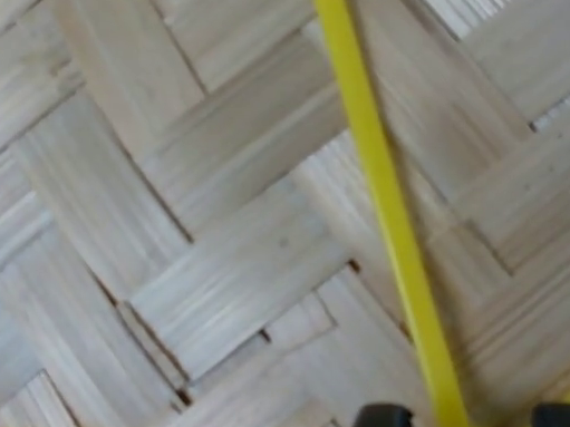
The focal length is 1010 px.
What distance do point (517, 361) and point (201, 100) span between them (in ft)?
0.169

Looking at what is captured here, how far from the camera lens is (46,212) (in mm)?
134

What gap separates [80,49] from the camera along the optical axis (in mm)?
136

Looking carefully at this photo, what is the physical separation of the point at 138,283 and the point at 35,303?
14 millimetres

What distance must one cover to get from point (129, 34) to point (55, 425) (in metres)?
0.050

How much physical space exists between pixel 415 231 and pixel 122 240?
0.122 feet

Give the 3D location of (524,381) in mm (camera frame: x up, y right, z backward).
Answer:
(-20, 29, -118)

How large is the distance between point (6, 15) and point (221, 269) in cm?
4.5

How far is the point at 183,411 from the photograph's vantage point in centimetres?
12.6

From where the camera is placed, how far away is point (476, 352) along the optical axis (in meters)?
0.120

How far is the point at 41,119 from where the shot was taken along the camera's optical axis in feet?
0.447

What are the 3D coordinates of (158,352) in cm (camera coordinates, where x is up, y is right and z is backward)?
(-1.7, -1.5, -12.8)

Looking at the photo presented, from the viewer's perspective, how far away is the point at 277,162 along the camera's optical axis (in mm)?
128

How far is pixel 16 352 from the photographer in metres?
0.133

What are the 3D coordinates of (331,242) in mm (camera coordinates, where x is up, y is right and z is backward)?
(-4, 6, -125)

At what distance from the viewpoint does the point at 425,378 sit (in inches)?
4.71

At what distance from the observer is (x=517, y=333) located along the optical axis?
0.119m

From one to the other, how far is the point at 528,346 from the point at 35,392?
0.201 feet
